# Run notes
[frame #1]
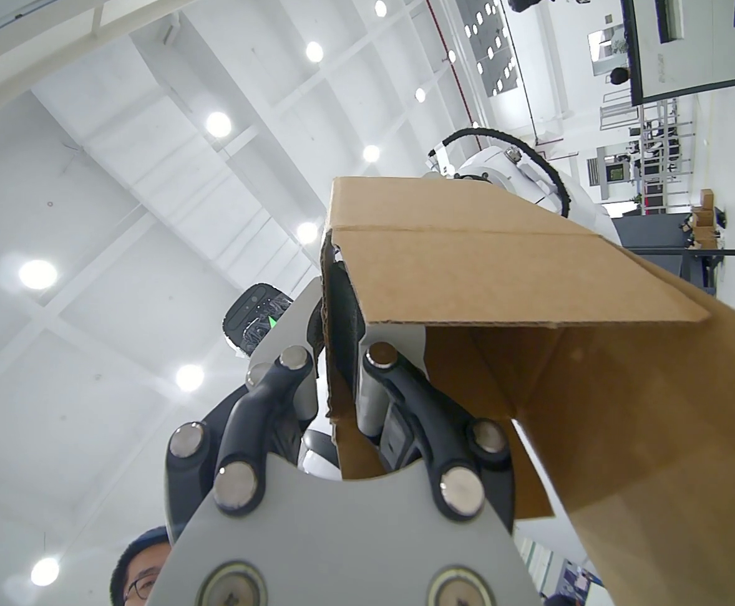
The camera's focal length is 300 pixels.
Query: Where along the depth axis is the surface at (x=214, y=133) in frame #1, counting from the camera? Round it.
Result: ~11 feet
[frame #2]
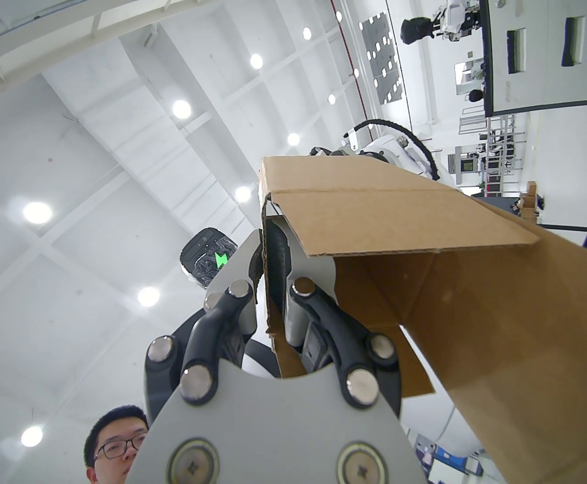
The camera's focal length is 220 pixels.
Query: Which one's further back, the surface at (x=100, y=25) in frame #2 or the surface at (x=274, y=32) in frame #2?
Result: the surface at (x=274, y=32) in frame #2
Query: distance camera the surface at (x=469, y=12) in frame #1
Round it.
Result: ~18 feet
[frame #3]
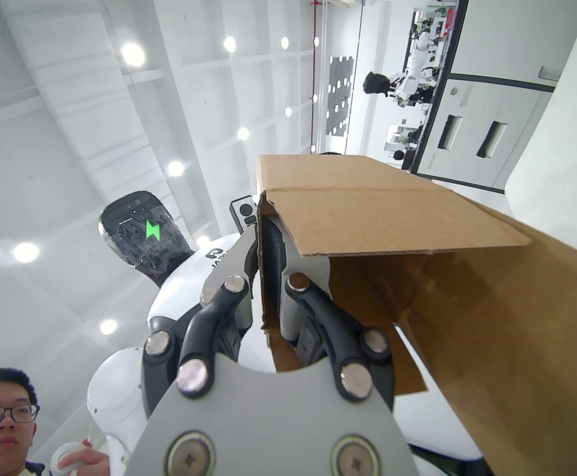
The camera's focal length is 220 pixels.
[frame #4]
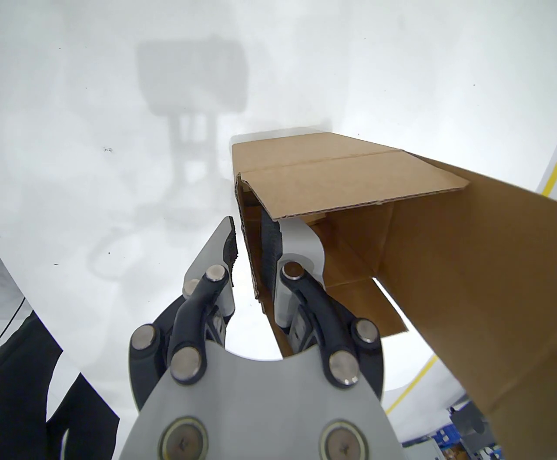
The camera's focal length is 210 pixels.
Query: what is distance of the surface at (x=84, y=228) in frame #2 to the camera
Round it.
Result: ~10 feet
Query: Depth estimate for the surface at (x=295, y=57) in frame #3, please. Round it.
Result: ~17 feet
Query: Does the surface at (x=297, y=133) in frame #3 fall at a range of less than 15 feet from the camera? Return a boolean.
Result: false
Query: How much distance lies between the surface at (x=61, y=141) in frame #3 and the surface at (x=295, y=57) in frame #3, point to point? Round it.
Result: ~18 feet
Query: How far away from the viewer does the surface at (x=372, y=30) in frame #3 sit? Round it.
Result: ~17 feet
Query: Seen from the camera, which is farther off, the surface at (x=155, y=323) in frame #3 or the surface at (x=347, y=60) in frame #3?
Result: the surface at (x=347, y=60) in frame #3
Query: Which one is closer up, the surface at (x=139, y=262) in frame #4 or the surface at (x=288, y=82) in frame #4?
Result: the surface at (x=288, y=82) in frame #4
